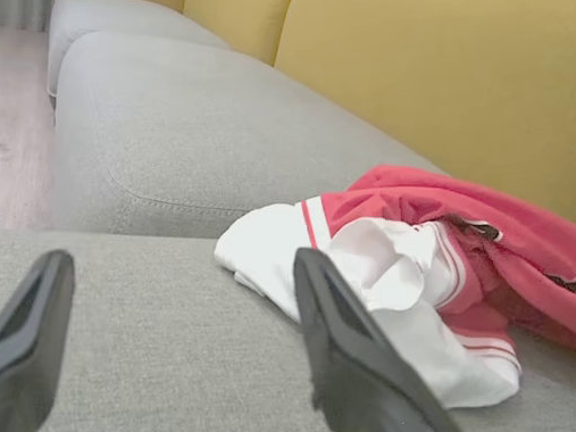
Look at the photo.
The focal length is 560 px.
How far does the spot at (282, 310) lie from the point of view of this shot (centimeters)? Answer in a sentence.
The camera sees the spot at (282, 310) at a depth of 33.9 cm.
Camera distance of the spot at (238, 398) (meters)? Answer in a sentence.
The camera is separated from the spot at (238, 398) by 0.254 m.
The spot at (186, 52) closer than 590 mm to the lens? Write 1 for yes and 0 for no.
0
